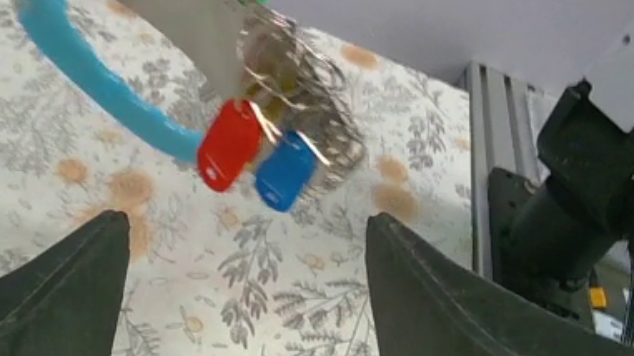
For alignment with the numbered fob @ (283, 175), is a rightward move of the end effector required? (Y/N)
Y
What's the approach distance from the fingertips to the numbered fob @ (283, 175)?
It's 6.7 cm.
